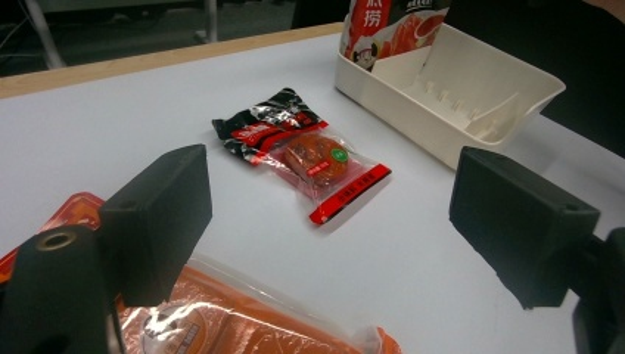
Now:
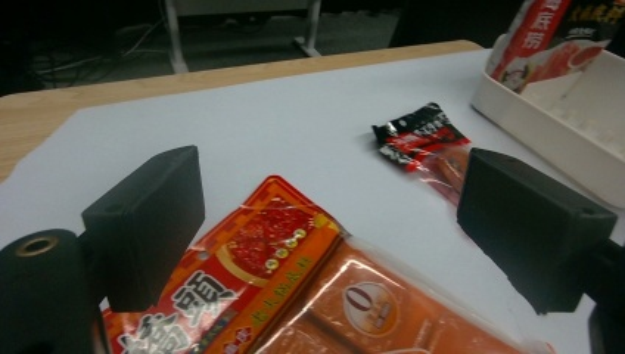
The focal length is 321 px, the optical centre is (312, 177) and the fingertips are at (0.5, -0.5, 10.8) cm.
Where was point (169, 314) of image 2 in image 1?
out of view
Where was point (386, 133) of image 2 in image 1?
[234, 126]
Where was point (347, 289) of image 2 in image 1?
[146, 319]
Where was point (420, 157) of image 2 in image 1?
[268, 148]
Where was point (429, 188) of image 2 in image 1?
[279, 179]
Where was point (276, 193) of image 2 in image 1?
[83, 214]
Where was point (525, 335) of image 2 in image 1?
[360, 324]
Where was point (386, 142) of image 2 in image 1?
[231, 136]
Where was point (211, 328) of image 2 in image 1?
out of view
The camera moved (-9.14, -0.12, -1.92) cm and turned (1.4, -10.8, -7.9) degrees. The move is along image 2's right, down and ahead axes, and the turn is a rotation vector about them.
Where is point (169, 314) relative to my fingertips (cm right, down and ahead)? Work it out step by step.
Match in image 1: out of view, so can't triangulate
Depth ≈ 19.2 cm
Right of the camera = (x − centre x) × depth / focal length = (169 − 312) × 19.2 / 321 = -8.6 cm
Down from the camera = (y − centre y) × depth / focal length = (314 − 177) × 19.2 / 321 = 8.2 cm
Offset = (right, down, depth) − fingertips = (-8.6, 8.2, 19.2) − (0.5, -0.5, 10.8) = (-9.1, 8.7, 8.4) cm
If I closed now, would that point be between the fingertips? no
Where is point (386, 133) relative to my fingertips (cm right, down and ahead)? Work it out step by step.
Match in image 1: (234, 126)
Lens distortion: small
Without the rotation = (234, 126) rotated by (-1.4, 10.8, 7.9) degrees = (303, 129)
Shift in x = 303 − 386 = -83 px
Pixels from centre = 303 − 312 = -9 px
Depth = (focal length × move right − pixels from centre × move ahead) / shift = (321 × (-9.14) − (-9) × (-1.92)) / (-83) = (-2933.94 − 17.28) / (-83) = -2951.22 / (-83) = 35.6 cm
Right of the camera = (x − centre x) × depth / focal length = (386 − 312) × 35.6 / 321 = 8.2 cm
Down from the camera = (y − centre y) × depth / focal length = (133 − 177) × 35.6 / 321 = -4.9 cm
Offset = (right, down, depth) − fingertips = (8.2, -4.9, 35.6) − (0.5, -0.5, 10.8) = (7.7, -4.4, 24.8) cm
If I closed now, would that point be between the fingertips? no
